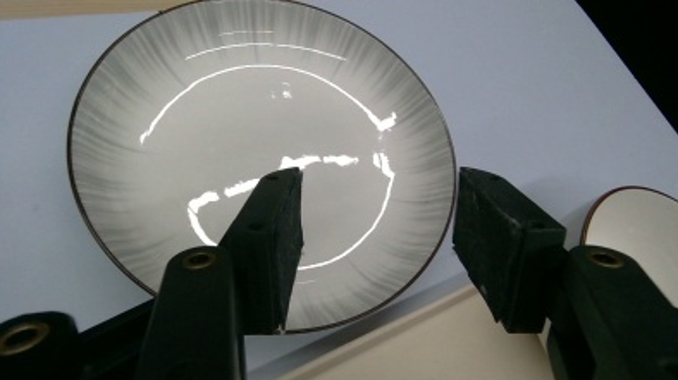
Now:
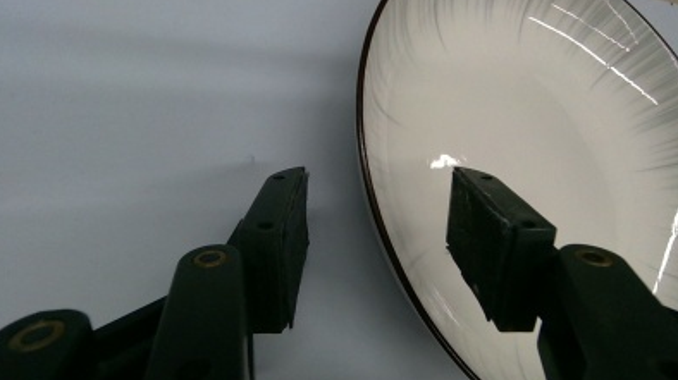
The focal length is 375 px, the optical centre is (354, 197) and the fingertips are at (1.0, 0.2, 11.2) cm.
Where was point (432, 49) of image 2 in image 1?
[166, 84]
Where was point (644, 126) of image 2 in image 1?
[381, 94]
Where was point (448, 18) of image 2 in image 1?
[175, 54]
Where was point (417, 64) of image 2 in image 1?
[153, 102]
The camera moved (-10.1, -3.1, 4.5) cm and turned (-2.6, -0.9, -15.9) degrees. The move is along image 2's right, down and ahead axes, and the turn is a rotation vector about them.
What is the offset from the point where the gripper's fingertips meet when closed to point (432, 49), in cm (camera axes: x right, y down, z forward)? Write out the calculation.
Match in image 1: (166, 84)
Lens distortion: small
Without the rotation = (166, 84) rotated by (2.6, 0.9, 15.9) degrees = (211, 19)
Shift in x = 211 − 432 = -221 px
Pixels from centre = 211 − 354 = -143 px
Depth = (focal length × move right − pixels from centre × move ahead) ÷ shift = (375 × (-10.1) − (-143) × 4.5) ÷ (-221) = (-3787.5 − (-643.5)) ÷ (-221) = -3144 ÷ (-221) = 14.2 cm
Right of the camera = (x − centre x) × depth ÷ focal length = (432 − 354) × 14.2 ÷ 375 = 3.0 cm
Down from the camera = (y − centre y) × depth ÷ focal length = (49 − 197) × 14.2 ÷ 375 = -5.6 cm
From the fingertips = (right, down, depth) − fingertips = (3.0, -5.6, 14.2) − (1.0, 0.2, 11.2) = (2.0, -5.8, 3.0) cm
Would the fingertips close on that exact spot? no
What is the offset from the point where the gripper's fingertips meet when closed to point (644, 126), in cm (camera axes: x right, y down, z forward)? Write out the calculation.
Match in image 1: (381, 94)
Lens distortion: small
Without the rotation = (381, 94) rotated by (2.6, 0.9, 15.9) degrees = (417, 88)
Shift in x = 417 − 644 = -227 px
Pixels from centre = 417 − 354 = 63 px
Depth = (focal length × move right − pixels from centre × move ahead) ÷ shift = (375 × (-10.1) − 63 × 4.5) ÷ (-227) = (-3787.5 − 283.5) ÷ (-227) = -4071 ÷ (-227) = 17.9 cm
Right of the camera ≈ 14.0 cm
Down from the camera ≈ -3.5 cm
From the fingertips = (right, down, depth) − fingertips = (14.0, -3.5, 17.9) − (1.0, 0.2, 11.2) = (13.0, -3.7, 6.7) cm
Would the fingertips close on that exact spot? no
